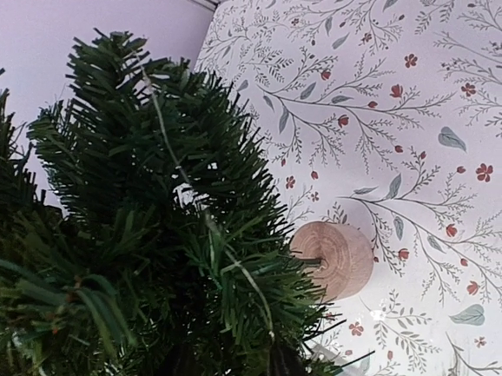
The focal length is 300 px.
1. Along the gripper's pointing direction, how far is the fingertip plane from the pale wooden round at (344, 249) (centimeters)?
About 14.6 centimeters
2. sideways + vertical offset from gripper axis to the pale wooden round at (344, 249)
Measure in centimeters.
Right: 10.6 centimeters, down: 5.6 centimeters
